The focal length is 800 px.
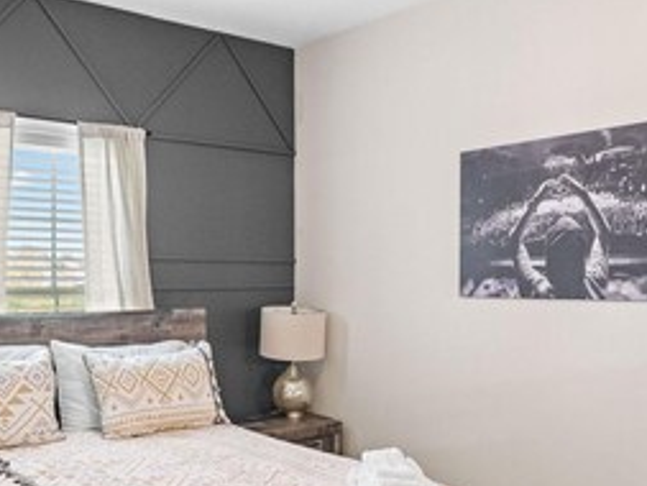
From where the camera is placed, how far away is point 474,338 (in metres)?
3.84

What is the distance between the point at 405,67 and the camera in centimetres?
428

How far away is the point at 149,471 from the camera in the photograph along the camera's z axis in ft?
9.61

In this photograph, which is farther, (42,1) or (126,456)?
(42,1)

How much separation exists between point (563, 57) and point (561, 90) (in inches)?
5.5

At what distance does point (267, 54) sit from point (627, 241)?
8.40 ft

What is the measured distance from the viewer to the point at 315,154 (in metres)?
4.87

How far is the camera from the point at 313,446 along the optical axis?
172 inches

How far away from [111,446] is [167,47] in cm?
223

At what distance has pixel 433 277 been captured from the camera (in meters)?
4.07

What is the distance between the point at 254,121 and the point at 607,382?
257cm

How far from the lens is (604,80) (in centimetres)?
336

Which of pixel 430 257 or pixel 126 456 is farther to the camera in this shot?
pixel 430 257

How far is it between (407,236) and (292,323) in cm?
82

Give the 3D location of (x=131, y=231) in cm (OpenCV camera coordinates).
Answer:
(-101, -5, 426)

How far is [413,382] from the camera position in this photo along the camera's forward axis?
13.6 feet

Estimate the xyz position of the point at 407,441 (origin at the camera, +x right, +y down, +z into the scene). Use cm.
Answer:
(44, 104, 415)

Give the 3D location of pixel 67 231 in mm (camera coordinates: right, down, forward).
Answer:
(-1300, -51, 4105)

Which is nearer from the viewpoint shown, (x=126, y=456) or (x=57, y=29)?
(x=126, y=456)

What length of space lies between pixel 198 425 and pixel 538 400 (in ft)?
5.15

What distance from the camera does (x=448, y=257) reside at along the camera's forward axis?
399cm
